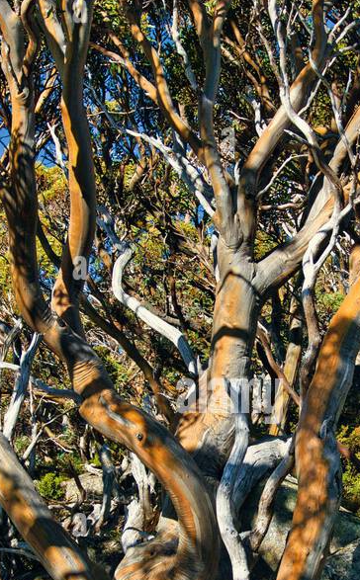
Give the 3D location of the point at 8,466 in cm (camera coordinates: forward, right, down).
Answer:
(859, -143, 147)

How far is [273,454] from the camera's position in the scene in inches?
405

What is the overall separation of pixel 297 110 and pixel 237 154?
3.72m

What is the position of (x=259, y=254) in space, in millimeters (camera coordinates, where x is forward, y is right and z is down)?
(21189, 1612, -699)

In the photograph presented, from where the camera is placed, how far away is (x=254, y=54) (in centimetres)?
1493

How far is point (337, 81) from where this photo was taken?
15.0 meters

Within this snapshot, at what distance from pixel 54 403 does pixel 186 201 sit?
415 centimetres

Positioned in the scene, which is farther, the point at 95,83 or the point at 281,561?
the point at 95,83

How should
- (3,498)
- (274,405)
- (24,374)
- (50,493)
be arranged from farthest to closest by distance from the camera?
(50,493), (274,405), (24,374), (3,498)

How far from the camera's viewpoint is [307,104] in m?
11.5

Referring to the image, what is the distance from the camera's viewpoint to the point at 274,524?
35.1 ft

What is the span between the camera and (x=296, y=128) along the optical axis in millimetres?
12269

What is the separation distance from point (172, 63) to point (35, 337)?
6035mm

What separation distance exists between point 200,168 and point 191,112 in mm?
2438

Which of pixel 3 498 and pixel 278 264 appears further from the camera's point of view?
pixel 278 264

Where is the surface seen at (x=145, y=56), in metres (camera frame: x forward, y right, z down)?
(13.80, -0.42, -2.93)

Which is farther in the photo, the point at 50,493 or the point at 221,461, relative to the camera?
the point at 50,493

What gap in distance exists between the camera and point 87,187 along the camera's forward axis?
930cm

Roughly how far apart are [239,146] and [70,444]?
18.8 feet

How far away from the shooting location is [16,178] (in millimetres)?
8817

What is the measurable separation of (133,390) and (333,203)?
21.9 feet

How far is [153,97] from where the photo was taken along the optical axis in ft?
42.5

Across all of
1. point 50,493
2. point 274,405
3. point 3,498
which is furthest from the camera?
point 50,493
